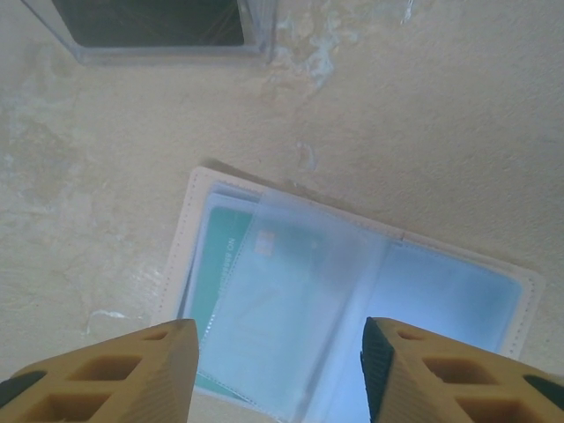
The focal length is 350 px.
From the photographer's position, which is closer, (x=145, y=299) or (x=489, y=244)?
(x=489, y=244)

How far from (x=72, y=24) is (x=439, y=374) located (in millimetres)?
199

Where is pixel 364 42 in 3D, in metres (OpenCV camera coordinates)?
(0.038, -0.075, 0.155)

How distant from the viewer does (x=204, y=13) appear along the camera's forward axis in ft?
0.477

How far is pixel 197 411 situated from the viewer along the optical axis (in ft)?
0.585

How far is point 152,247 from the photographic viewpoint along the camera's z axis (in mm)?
180

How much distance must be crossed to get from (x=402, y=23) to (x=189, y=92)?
0.340 ft

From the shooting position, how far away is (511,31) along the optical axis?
0.470 ft

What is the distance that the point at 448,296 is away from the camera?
0.147 metres

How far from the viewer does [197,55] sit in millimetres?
171

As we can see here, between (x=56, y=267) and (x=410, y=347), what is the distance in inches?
7.61

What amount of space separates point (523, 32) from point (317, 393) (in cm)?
18.0

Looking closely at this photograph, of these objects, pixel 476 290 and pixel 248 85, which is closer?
pixel 476 290

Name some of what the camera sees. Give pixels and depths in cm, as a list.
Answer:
- teal credit card (211, 264): 16.6 cm

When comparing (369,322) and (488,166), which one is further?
(488,166)

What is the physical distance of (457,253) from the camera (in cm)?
15.0

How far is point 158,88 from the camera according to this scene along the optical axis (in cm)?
17.6

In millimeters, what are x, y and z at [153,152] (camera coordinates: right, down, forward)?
(-65, -29, 177)
